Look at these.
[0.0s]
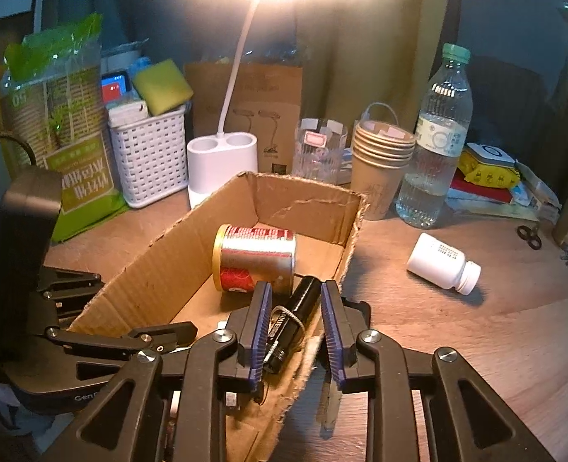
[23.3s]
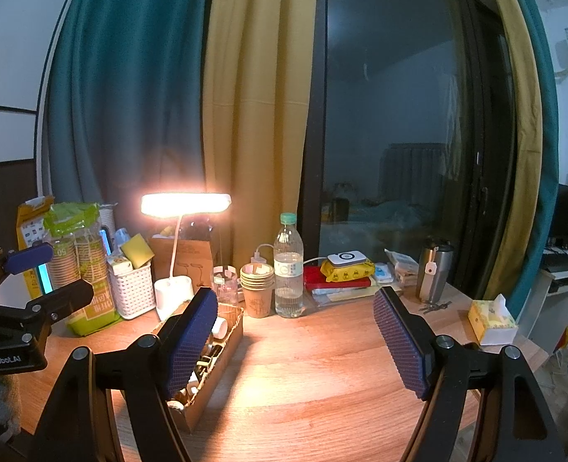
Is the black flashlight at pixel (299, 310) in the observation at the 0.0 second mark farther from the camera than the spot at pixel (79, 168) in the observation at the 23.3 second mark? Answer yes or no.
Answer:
No.
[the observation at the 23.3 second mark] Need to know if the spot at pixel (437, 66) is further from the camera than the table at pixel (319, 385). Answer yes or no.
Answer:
Yes.
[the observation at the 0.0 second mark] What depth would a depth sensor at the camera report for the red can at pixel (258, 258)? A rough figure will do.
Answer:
Approximately 0.18 metres.
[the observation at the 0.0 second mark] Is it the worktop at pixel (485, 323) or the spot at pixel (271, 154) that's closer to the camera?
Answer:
The worktop at pixel (485, 323).
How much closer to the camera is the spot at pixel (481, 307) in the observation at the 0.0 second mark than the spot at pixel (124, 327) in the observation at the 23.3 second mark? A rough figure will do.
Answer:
0.25 metres.
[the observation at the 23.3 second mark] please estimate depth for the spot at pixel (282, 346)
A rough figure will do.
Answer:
Approximately 0.46 metres.
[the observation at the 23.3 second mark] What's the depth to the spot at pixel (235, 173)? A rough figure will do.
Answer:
Approximately 0.63 metres.
